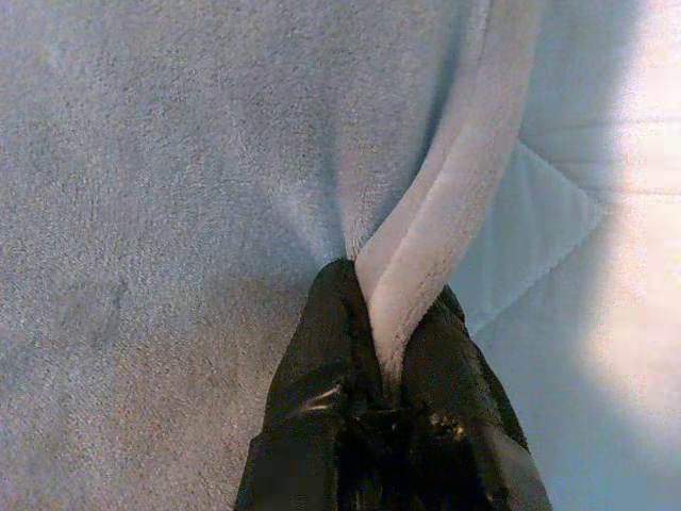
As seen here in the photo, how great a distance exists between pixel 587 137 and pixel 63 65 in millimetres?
152

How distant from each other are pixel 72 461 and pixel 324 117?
0.09m

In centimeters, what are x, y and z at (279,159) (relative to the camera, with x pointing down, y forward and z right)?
(-2.0, 9.1, -1.3)

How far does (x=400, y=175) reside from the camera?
8.7 cm

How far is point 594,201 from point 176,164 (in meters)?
0.12

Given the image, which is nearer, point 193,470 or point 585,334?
point 193,470

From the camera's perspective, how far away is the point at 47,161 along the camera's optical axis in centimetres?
9.4

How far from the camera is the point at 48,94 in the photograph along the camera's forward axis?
0.09 metres

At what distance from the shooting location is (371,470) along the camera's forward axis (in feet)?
0.20

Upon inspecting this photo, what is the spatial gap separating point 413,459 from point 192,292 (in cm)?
5.8

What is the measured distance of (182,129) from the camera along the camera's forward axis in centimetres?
9.2

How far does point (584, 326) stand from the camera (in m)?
0.13

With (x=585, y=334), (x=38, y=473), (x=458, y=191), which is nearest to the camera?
(x=458, y=191)

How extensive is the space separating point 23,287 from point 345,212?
72 millimetres

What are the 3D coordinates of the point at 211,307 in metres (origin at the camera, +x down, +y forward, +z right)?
(0.012, 0.094, -0.028)

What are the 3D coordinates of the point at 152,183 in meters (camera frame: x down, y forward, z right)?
(-0.015, 0.094, -0.040)

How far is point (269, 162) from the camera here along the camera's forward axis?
9.2 cm

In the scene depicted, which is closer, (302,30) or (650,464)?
(302,30)

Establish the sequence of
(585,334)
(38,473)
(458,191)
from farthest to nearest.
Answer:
(585,334), (38,473), (458,191)

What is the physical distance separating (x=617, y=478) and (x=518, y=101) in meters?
0.10

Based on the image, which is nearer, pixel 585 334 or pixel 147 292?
pixel 147 292

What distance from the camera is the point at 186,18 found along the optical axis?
0.281 feet

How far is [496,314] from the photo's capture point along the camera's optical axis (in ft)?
0.46
